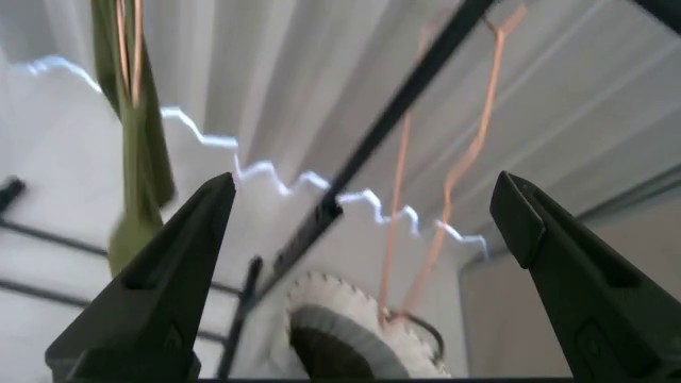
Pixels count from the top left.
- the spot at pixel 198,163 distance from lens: 123 centimetres
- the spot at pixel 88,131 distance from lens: 113 centimetres
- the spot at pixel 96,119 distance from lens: 116 centimetres
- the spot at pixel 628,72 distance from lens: 86 centimetres
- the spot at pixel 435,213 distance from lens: 148 centimetres
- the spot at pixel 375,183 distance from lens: 142 centimetres
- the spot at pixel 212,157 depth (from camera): 127 centimetres
